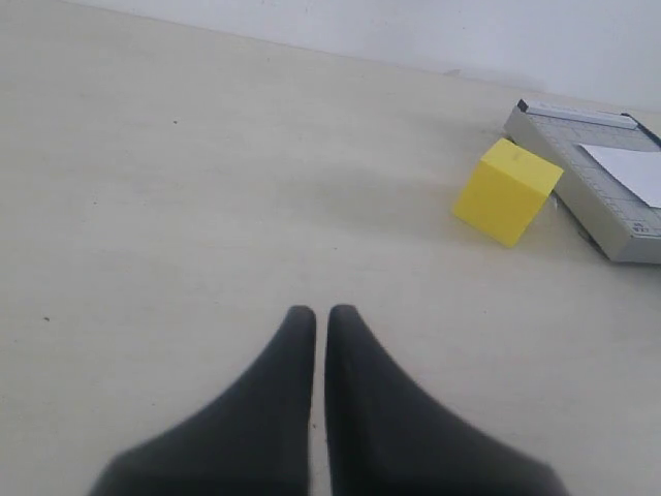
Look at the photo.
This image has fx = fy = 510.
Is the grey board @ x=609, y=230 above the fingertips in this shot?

yes

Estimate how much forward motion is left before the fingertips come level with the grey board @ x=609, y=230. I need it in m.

0.326

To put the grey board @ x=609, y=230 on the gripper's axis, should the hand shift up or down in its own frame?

down

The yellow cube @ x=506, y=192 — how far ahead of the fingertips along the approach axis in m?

0.297

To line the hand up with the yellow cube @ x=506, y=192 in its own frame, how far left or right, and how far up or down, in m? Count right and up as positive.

(0.143, -0.049)

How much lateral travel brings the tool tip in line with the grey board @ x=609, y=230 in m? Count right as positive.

0.249

